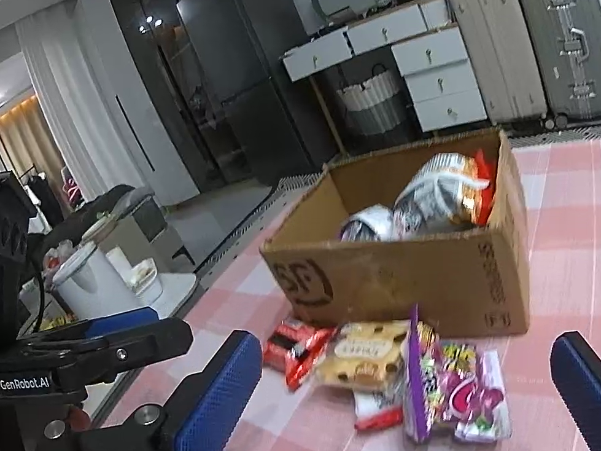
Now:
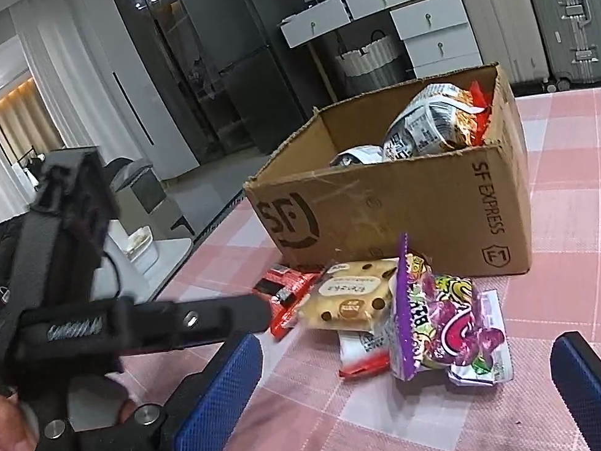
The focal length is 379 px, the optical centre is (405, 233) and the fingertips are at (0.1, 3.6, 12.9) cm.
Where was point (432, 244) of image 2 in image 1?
[438, 308]
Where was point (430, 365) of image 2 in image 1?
[439, 425]
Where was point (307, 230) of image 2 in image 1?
[321, 291]
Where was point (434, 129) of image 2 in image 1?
[441, 205]
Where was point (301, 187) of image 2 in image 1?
[317, 255]
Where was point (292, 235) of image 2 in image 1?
[307, 295]
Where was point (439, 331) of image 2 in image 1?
[447, 397]
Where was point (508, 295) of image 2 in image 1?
[507, 355]
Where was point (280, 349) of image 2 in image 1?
[295, 399]
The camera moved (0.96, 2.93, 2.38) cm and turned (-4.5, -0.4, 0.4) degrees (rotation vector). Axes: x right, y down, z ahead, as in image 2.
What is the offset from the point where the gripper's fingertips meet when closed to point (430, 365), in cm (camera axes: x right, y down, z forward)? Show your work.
Match in image 1: (439, 425)
Lens distortion: too large to triangulate
Depth by eye ~ 18.8 cm
Right of the camera ~ 1.3 cm
Down from the camera ~ 6.8 cm
Offset = (right, down, depth) - fingertips = (1.3, 6.8, 18.8) - (0.1, 3.6, 12.9) = (1.2, 3.2, 5.9) cm
If I closed now, would that point be between the fingertips? no
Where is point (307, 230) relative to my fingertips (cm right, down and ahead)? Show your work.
Match in image 1: (321, 291)
Lens distortion: too large to triangulate
Depth by eye ~ 30.7 cm
Right of the camera ~ -8.1 cm
Down from the camera ~ -0.3 cm
Offset = (right, down, depth) - fingertips = (-8.1, -0.3, 30.7) - (0.1, 3.6, 12.9) = (-8.2, -3.9, 17.8) cm
If I closed now, would that point be between the fingertips? no
